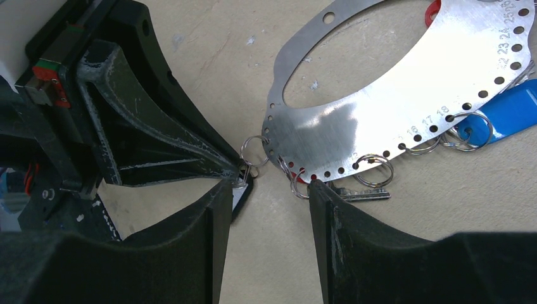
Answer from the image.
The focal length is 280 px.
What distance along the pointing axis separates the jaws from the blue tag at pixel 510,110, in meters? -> 0.027
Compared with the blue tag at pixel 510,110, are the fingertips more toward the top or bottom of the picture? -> bottom
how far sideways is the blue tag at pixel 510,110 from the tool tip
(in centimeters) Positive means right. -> +12.7
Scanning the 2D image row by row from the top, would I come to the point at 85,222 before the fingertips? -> no
